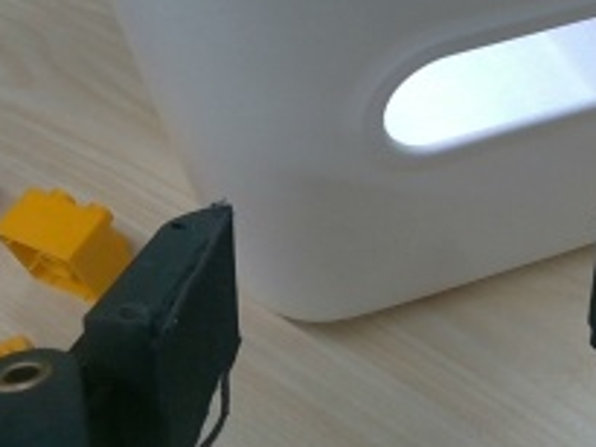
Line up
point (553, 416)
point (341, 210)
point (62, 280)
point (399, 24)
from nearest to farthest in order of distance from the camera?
point (399, 24)
point (341, 210)
point (553, 416)
point (62, 280)

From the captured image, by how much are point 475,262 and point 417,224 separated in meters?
0.036

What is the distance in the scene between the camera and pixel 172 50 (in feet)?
0.404

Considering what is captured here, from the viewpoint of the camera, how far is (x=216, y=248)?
90 millimetres

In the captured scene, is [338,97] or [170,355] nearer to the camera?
[170,355]

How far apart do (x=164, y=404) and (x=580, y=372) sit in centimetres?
15.6

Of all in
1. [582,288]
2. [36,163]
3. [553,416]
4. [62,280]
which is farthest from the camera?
[36,163]

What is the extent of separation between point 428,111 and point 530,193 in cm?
8.9

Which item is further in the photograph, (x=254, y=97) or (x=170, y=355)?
(x=254, y=97)

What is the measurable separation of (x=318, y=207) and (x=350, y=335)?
0.226ft

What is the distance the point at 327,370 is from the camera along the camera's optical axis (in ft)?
0.657

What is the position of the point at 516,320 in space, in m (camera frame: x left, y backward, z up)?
(-0.071, -0.201, -0.032)

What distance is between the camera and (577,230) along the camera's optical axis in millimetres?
193

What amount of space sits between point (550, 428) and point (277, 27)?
0.141 meters

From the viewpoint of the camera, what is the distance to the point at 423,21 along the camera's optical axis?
11.4cm

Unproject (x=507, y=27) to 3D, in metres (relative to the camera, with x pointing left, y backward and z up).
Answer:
(-0.037, -0.106, 0.034)

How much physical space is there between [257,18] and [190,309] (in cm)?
5.5

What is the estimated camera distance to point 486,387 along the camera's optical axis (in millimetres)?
190

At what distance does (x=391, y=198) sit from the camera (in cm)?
15.5

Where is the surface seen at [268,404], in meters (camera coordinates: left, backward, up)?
(0.008, -0.196, -0.055)

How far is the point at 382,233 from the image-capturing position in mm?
165

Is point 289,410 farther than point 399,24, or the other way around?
point 289,410

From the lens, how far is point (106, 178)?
26.0 centimetres
